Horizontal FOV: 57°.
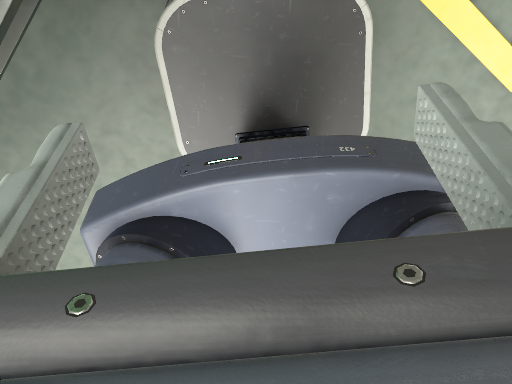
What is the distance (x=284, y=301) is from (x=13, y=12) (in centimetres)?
47.6

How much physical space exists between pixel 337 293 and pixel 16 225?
0.083 meters

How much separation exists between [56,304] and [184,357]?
2.4 centimetres

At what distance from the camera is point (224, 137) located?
45.81 inches

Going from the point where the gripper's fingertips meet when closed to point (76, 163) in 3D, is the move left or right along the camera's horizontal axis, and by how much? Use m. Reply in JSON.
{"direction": "left", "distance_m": 0.055}

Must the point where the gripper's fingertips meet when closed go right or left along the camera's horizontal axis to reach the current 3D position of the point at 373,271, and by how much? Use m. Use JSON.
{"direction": "right", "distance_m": 0.020}

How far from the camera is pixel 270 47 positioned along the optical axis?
1.036 metres

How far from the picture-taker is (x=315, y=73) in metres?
1.073

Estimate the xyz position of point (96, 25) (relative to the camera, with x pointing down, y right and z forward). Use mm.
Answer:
(-437, -419, 1246)

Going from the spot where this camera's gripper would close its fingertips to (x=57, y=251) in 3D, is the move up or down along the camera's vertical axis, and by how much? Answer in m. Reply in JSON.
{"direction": "down", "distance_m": 0.038}

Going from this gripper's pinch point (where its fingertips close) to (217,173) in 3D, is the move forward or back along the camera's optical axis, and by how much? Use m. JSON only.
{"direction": "forward", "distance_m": 0.350}

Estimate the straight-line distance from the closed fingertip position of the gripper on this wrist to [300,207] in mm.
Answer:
363

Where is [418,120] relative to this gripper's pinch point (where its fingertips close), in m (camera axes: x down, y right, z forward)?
(-0.002, 0.056, -0.005)

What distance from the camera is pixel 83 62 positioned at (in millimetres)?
1303

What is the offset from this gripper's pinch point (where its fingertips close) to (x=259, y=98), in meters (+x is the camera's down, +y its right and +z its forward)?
(-0.197, 0.010, 0.943)

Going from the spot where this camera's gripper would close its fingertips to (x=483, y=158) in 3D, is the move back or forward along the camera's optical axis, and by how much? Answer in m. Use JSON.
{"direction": "back", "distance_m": 0.046}

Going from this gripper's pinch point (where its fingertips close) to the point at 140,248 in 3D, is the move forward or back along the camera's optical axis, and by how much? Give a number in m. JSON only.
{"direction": "forward", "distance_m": 0.333}

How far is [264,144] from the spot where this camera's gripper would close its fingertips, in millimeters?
386

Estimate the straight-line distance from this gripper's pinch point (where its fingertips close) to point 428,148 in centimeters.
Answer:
5.8

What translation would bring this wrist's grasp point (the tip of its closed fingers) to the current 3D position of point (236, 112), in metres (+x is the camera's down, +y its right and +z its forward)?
(-0.167, -0.045, 0.963)
